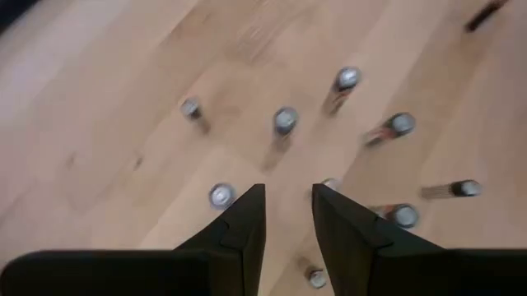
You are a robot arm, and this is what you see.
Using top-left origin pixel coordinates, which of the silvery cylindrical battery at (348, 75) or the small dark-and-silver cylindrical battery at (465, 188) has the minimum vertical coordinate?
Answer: the silvery cylindrical battery
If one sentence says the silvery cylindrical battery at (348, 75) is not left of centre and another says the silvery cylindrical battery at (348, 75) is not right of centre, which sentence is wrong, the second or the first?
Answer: the second
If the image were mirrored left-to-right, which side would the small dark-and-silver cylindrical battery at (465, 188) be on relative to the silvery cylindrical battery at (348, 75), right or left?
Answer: left
